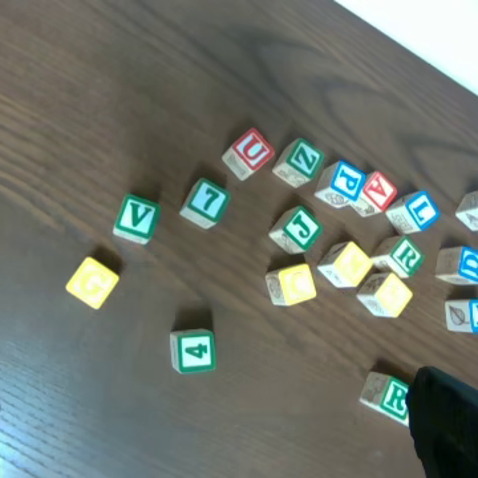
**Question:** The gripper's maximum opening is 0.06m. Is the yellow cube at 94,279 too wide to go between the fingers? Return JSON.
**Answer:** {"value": false}

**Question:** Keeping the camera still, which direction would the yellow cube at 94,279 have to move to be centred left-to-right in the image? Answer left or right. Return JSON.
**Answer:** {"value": "right"}

